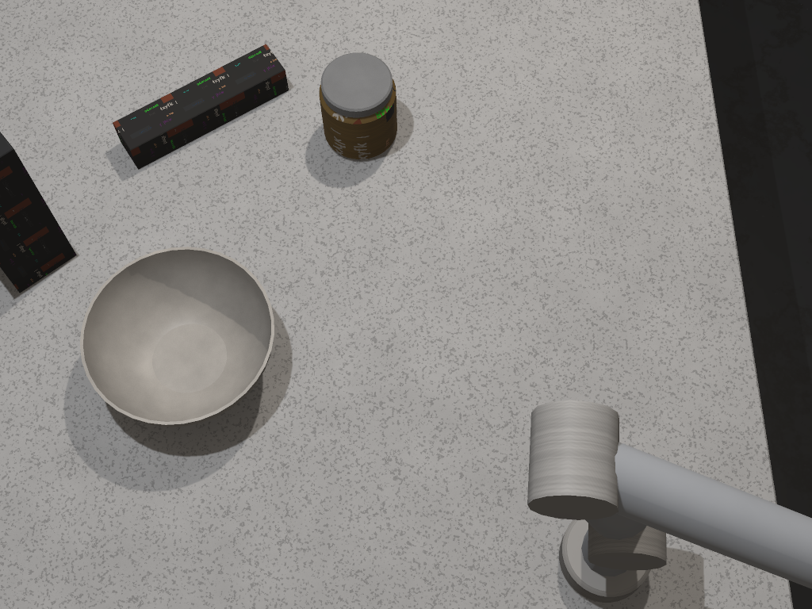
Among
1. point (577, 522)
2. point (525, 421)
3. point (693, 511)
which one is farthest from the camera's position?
point (525, 421)

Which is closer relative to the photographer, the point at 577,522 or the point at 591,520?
the point at 591,520

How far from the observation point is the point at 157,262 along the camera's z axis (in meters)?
1.150

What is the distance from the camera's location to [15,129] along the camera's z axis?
1.286m

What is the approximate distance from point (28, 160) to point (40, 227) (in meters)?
0.163

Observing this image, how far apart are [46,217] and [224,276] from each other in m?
0.184

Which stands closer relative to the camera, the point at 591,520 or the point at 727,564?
the point at 591,520

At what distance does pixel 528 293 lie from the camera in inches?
46.90

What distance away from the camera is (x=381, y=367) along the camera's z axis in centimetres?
115.8

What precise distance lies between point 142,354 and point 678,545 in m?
0.560

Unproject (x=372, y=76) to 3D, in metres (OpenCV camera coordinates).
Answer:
(-0.035, -0.239, 1.196)

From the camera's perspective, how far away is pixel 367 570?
107.1 centimetres

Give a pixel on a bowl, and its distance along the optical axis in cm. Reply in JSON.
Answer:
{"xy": [178, 336], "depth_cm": 117.1}

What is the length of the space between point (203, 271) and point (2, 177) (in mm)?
217

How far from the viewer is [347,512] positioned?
109.5cm

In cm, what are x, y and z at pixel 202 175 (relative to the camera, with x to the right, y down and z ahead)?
(-22.4, -14.2, 125.7)

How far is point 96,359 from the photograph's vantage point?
1116 mm

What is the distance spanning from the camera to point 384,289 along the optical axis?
119.5 centimetres
